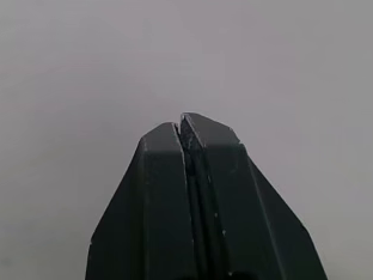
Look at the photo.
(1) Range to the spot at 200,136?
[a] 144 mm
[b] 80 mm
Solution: [b] 80 mm
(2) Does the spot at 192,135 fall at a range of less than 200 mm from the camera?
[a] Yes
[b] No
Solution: [a] Yes
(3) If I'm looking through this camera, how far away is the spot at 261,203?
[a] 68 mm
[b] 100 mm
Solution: [a] 68 mm
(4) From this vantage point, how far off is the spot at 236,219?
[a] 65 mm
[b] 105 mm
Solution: [a] 65 mm
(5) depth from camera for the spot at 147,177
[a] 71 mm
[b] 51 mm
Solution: [a] 71 mm
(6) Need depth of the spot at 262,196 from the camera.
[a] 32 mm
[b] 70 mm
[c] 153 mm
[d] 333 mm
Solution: [b] 70 mm
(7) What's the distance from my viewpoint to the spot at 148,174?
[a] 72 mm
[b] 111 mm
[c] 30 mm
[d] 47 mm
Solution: [a] 72 mm
